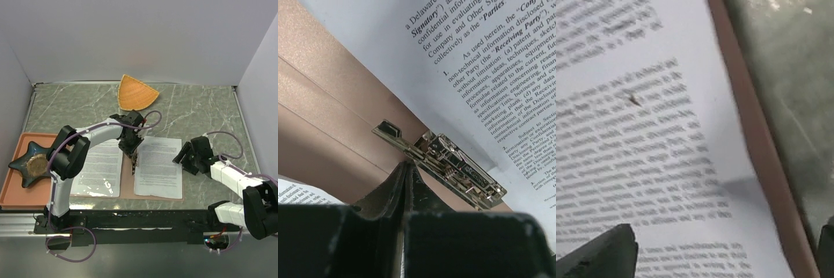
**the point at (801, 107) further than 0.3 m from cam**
no

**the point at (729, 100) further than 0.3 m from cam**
no

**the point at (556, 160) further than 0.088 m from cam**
yes

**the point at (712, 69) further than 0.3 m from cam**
no

